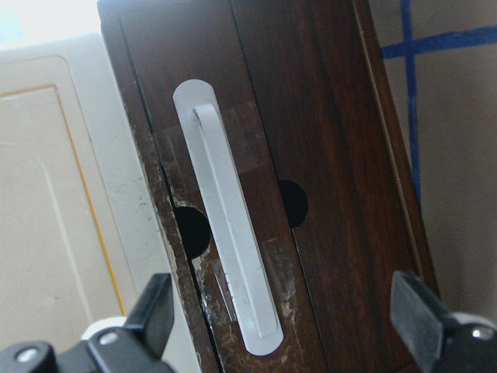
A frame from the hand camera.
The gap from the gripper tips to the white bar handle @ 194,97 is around 148 mm.
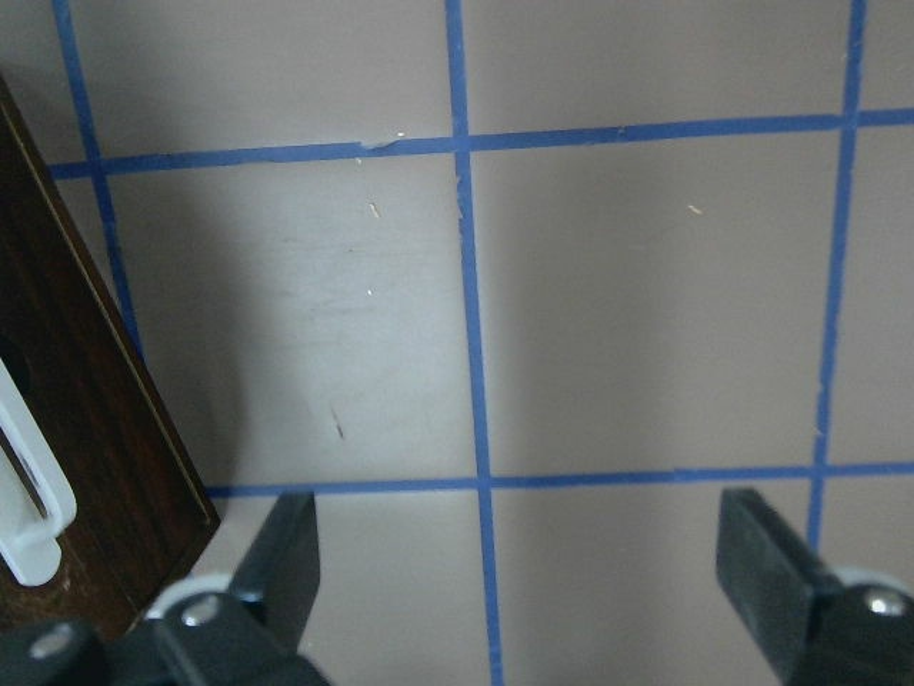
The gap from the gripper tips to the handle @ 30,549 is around 283 mm.
